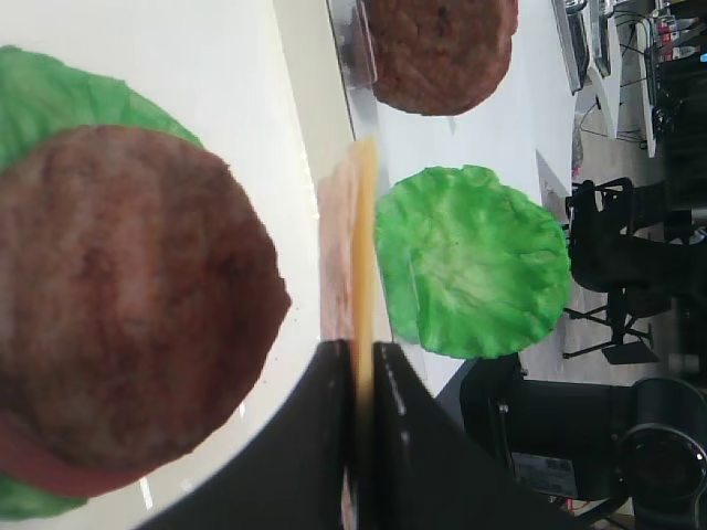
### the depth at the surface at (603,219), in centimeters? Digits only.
315.6

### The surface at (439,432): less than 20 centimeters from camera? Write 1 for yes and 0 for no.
1

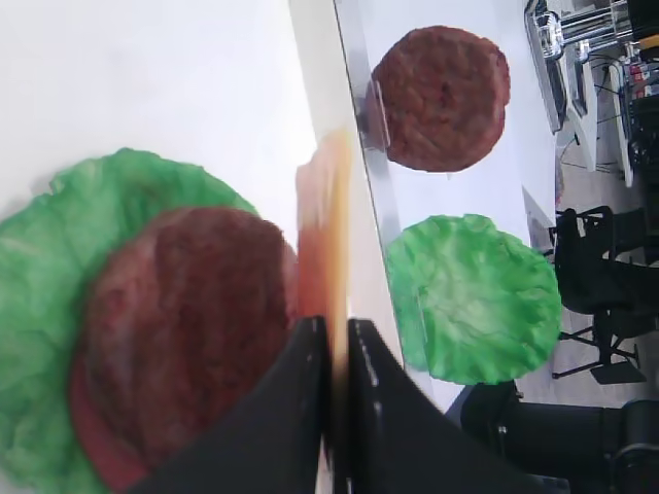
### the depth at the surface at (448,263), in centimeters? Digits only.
33.1

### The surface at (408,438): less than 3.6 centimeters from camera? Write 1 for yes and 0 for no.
0

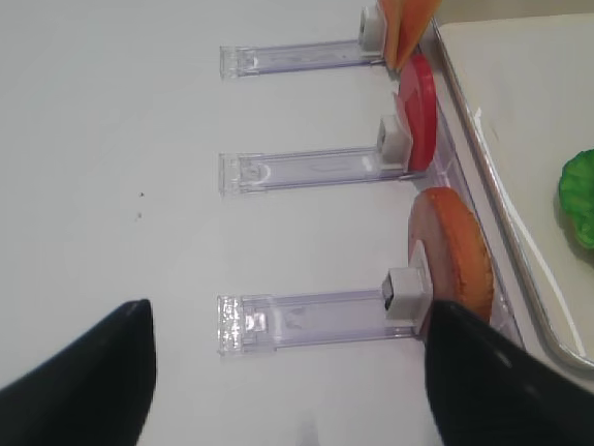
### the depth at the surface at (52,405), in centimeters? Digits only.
7.5

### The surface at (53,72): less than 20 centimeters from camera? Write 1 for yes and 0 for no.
0

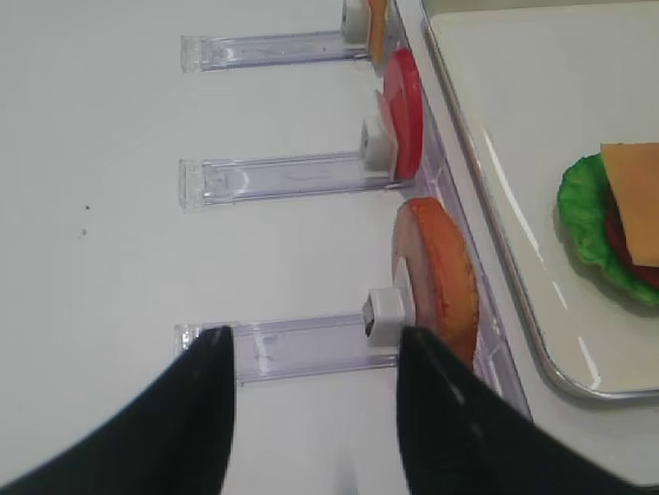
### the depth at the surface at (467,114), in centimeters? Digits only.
43.6

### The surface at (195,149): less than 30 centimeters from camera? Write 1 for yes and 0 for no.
0

